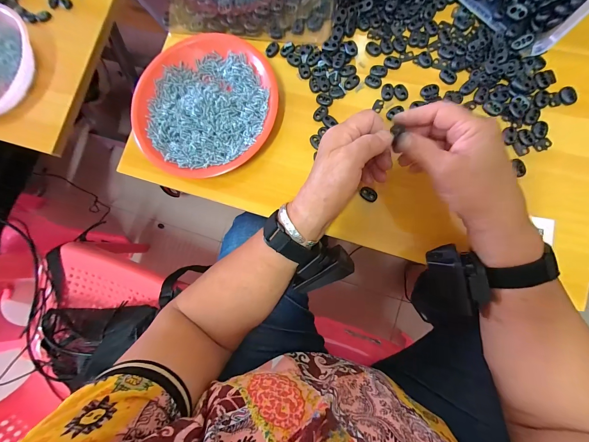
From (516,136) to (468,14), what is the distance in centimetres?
16.8

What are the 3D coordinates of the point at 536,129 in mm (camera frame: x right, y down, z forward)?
(283, -108, 296)

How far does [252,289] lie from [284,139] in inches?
7.75

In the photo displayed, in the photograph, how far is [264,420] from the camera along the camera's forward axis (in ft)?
0.637

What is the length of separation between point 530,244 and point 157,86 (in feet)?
1.493

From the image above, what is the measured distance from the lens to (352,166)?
0.221 metres

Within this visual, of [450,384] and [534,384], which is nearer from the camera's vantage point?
[534,384]

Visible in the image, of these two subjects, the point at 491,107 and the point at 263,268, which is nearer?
the point at 263,268

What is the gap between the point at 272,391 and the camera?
21.9cm

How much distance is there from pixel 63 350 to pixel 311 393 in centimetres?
61.9

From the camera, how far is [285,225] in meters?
0.254

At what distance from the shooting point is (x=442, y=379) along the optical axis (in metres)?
0.326

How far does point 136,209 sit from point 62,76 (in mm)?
559

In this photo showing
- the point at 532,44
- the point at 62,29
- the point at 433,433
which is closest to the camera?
the point at 433,433

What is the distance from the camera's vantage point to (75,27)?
0.402 meters

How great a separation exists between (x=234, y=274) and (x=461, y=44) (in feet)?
1.284

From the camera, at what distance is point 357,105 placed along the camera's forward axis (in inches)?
12.99

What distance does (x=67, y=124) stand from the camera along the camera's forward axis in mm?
388

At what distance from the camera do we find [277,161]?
338 mm

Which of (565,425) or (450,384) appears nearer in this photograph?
(565,425)

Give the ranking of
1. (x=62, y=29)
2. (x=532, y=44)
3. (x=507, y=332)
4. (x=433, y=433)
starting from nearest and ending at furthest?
(x=433, y=433)
(x=507, y=332)
(x=532, y=44)
(x=62, y=29)

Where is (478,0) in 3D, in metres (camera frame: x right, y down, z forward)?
(0.224, -0.269, 0.308)

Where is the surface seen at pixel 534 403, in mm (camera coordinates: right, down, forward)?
(212, 161, 222)
